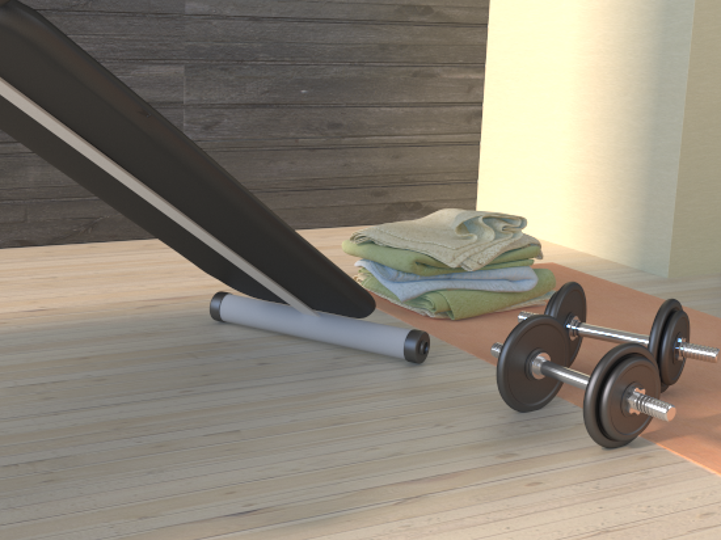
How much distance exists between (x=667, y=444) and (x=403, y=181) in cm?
190

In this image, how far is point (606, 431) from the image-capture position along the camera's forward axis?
6.09 ft

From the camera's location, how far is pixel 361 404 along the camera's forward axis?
2.04m

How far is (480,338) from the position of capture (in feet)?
8.10

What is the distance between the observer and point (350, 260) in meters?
3.17

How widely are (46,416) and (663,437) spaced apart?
3.35 ft

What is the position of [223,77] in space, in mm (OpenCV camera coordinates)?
(-394, -552, 3312)

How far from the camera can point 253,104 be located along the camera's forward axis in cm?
338

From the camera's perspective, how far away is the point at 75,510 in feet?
5.16

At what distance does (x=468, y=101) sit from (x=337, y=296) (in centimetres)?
175

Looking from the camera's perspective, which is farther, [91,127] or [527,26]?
[527,26]

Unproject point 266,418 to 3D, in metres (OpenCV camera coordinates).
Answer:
(-0.16, 0.25, 1.95)

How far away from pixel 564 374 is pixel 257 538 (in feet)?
2.22

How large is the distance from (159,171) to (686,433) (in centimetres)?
98

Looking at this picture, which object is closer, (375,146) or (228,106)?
(228,106)

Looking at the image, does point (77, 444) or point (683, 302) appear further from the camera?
point (683, 302)

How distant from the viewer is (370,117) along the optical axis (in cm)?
358

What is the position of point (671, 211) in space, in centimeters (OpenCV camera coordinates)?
(82, -16, 309)

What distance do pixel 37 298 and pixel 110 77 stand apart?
1.26m

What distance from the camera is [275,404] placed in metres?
2.02

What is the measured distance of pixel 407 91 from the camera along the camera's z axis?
363 centimetres

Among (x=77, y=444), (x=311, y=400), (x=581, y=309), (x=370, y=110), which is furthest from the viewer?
(x=370, y=110)

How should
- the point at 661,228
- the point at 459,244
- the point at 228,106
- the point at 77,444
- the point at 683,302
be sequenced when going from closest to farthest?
the point at 77,444 < the point at 459,244 < the point at 683,302 < the point at 661,228 < the point at 228,106
